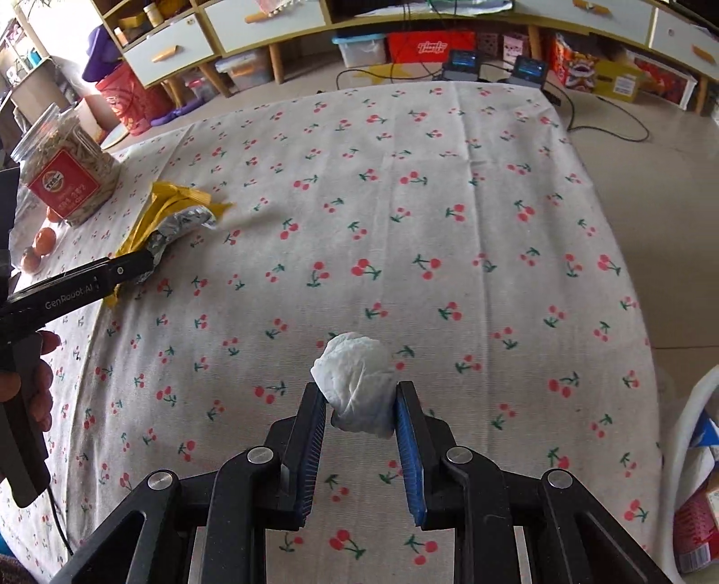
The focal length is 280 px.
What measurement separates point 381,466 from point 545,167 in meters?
0.254

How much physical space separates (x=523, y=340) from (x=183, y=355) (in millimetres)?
236

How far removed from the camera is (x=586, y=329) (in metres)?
0.151

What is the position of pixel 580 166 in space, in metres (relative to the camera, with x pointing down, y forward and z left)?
(-0.120, 0.204, -0.201)

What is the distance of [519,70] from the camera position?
502 millimetres

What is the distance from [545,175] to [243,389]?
10.95 inches

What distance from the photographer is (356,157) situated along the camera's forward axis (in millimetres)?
246

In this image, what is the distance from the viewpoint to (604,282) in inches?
6.30

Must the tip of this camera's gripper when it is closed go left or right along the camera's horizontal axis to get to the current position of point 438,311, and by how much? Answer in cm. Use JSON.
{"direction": "right", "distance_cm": 4.7}

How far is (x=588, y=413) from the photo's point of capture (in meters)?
0.132

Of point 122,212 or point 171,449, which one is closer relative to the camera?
point 171,449

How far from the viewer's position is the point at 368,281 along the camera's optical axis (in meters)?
0.196

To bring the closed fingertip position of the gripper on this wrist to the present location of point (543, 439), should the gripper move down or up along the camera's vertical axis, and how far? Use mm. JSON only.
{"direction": "down", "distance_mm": 40}

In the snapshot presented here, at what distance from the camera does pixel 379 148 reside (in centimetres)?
24.6

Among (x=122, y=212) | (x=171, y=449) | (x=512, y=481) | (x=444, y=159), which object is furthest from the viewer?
(x=122, y=212)

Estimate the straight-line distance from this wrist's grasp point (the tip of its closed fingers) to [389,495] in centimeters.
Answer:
7.2

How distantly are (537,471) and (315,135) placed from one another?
326 mm

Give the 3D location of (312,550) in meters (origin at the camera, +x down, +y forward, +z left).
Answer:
(0.146, 0.133, 0.026)

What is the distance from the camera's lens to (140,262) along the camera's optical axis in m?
0.173

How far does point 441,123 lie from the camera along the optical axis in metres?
0.244

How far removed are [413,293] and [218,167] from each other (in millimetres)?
257

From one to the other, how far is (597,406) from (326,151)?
291 mm

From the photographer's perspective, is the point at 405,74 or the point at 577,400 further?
the point at 405,74

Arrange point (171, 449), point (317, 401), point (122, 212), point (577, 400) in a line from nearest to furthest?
point (317, 401)
point (577, 400)
point (171, 449)
point (122, 212)

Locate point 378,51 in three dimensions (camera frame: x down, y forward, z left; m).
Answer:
(-0.869, 0.823, -0.073)

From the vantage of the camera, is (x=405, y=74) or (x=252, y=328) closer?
(x=252, y=328)

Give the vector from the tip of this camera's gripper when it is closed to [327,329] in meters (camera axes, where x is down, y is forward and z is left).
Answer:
(-0.018, 0.060, 0.019)
